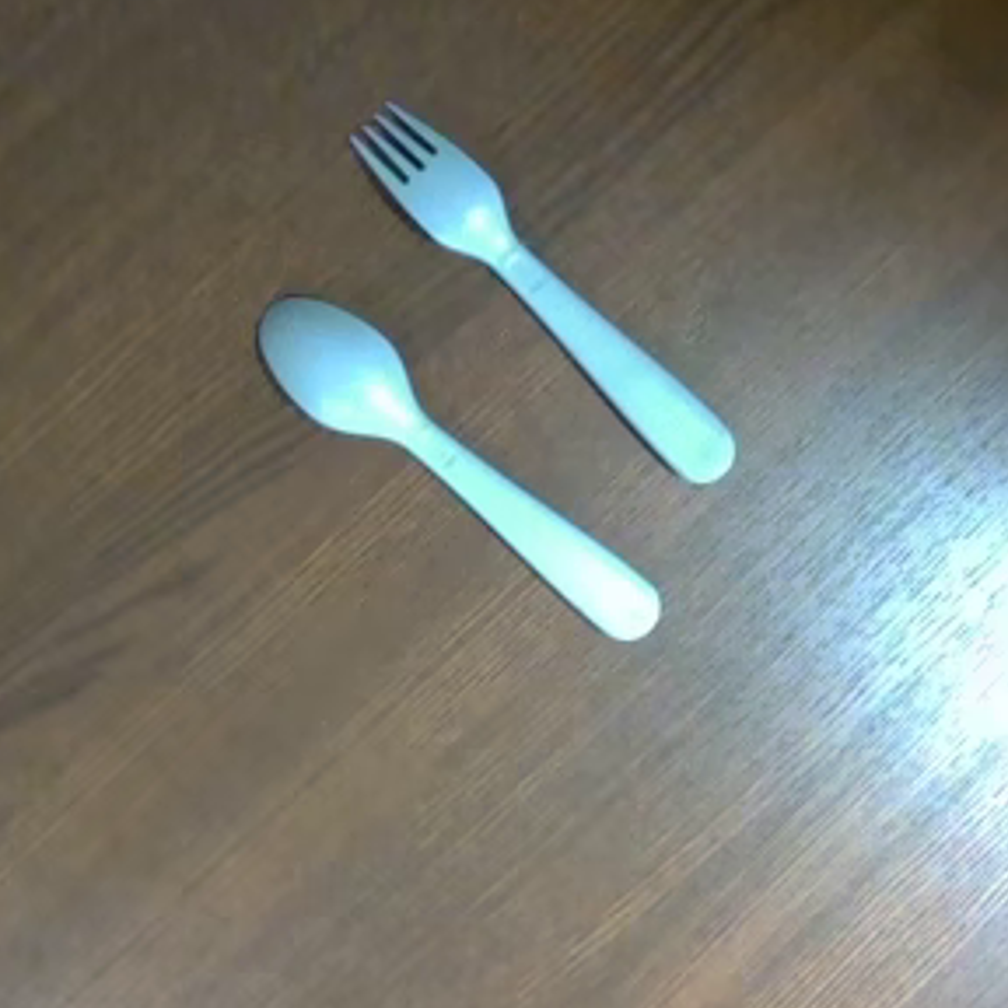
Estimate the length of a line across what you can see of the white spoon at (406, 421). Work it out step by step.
True size ≈ 15.9 cm
Endpoints: (266, 316), (658, 610)
Size in the image = √((658 − 266)² + (610 − 316)²) = 490 px
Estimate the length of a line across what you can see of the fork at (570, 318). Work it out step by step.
True size ≈ 15.8 cm
Endpoints: (373, 121), (722, 470)
Size in the image = √((722 − 373)² + (470 − 121)²) = 494 px
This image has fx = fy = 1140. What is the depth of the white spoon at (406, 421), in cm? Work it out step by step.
Depth = focal length × true size / size in the image = 1140 × 15.9 / 490 = 37.0 cm
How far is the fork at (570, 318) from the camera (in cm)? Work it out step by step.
Depth = focal length × true size / size in the image = 1140 × 15.8 / 494 = 36.5 cm
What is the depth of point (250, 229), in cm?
35.4
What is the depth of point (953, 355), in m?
0.385
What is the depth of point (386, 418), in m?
0.358
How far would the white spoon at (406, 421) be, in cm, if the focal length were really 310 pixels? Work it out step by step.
Depth = focal length × true size / size in the image = 310 × 15.9 / 490 = 10.1 cm
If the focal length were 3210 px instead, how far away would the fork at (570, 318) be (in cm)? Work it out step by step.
Depth = focal length × true size / size in the image = 3210 × 15.8 / 494 = 102.7 cm
